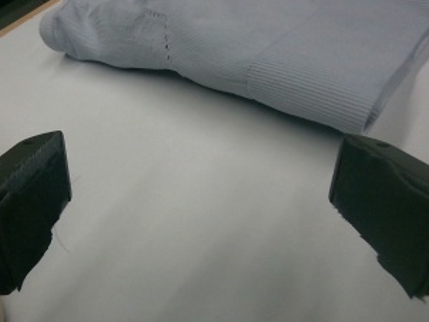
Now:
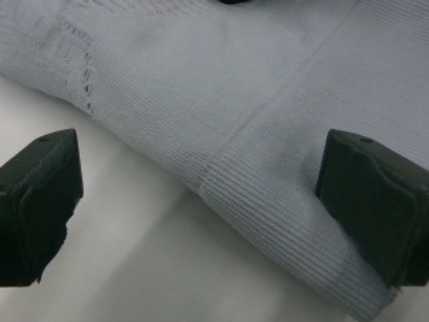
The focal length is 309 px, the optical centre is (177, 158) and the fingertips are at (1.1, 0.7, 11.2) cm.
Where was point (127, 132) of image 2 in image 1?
[196, 64]
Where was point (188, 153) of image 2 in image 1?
[236, 62]
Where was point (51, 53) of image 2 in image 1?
[139, 32]
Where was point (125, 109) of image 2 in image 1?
[195, 50]
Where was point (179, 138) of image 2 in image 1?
[231, 56]
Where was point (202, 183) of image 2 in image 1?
[248, 79]
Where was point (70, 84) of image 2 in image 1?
[154, 47]
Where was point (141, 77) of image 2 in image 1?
[203, 29]
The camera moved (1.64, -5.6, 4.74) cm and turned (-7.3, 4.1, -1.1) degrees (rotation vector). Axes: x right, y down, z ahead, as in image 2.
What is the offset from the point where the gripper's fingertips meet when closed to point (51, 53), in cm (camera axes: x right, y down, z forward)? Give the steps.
Same point in image 1: (139, 32)
Lens distortion: small
Corrected for the turn = (139, 32) rotated by (7.3, -4.1, 1.1) degrees = (116, -20)
Shift in y = -20 − 53 = -73 px
Pixels from centre = -20 − 158 = -178 px
Depth = (focal length × move down − pixels from centre × move ahead) ÷ shift = (309 × (-5.6) − (-178) × 4.74) ÷ (-73) = (-1730.4 − (-843.72)) ÷ (-73) = -886.68 ÷ (-73) = 12.1 cm
Right of the camera = (x − centre x) × depth ÷ focal length = (51 − 177) × 12.1 ÷ 309 = -4.9 cm
Down from the camera = (y − centre y) × depth ÷ focal length = (53 − 158) × 12.1 ÷ 309 = -4.1 cm
Offset = (right, down, depth) − fingertips = (-4.9, -4.1, 12.1) − (1.1, 0.7, 11.2) = (-6.0, -4.8, 0.9) cm
If I closed now, would that point be between the fingertips? no
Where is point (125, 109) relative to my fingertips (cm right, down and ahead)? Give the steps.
Same point in image 1: (195, 50)
Lens distortion: small
Corrected for the turn = (195, 50) rotated by (7.3, -4.1, 1.1) degrees = (176, 4)
Shift in y = 4 − 109 = -105 px
Pixels from centre = 4 − 158 = -154 px
Depth = (focal length × move down − pixels from centre × move ahead) ÷ shift = (309 × (-5.6) − (-154) × 4.74) ÷ (-105) = (-1730.4 − (-729.96)) ÷ (-105) = -1000.44 ÷ (-105) = 9.5 cm
Right of the camera = (x − centre x) × depth ÷ focal length = (125 − 177) × 9.5 ÷ 309 = -1.6 cm
Down from the camera = (y − centre y) × depth ÷ focal length = (109 − 158) × 9.5 ÷ 309 = -1.5 cm
Offset = (right, down, depth) − fingertips = (-1.6, -1.5, 9.5) − (1.1, 0.7, 11.2) = (-2.7, -2.2, -1.7) cm
If I closed now, would that point be between the fingertips? no
